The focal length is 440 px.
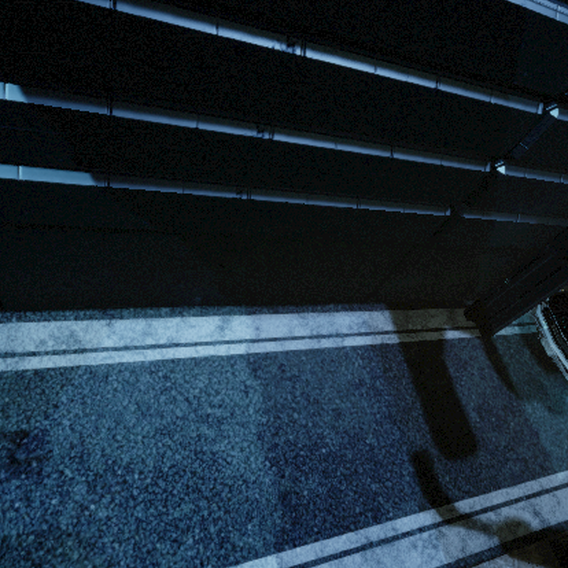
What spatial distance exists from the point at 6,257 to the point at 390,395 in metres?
6.19

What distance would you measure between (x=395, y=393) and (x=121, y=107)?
6.39 m

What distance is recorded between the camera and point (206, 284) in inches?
278

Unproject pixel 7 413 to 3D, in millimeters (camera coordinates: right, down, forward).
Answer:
(-3474, 1608, 6079)

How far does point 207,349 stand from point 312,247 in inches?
93.6

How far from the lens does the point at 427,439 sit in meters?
7.66

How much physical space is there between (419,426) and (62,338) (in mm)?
5911

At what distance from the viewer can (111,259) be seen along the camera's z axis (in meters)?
6.07

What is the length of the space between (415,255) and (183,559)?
549 cm

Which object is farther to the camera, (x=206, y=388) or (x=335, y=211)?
(x=206, y=388)

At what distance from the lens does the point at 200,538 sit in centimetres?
598

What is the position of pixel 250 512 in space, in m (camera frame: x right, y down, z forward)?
(-0.42, 3.06, 6.29)

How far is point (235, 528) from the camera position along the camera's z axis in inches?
242

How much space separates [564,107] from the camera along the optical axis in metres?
4.90

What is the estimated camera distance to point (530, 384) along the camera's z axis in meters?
9.06

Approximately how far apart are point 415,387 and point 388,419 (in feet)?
2.93

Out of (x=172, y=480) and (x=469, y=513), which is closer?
(x=172, y=480)

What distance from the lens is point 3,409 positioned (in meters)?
6.09

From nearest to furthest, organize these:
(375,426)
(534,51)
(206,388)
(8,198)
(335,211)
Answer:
(534,51) < (8,198) < (335,211) < (206,388) < (375,426)

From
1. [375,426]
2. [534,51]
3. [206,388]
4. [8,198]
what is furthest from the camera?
[375,426]

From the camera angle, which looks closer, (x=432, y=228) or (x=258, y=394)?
(x=432, y=228)

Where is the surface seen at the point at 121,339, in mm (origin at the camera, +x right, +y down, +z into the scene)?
(-2429, 805, 7002)

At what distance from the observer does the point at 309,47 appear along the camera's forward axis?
3.68 metres
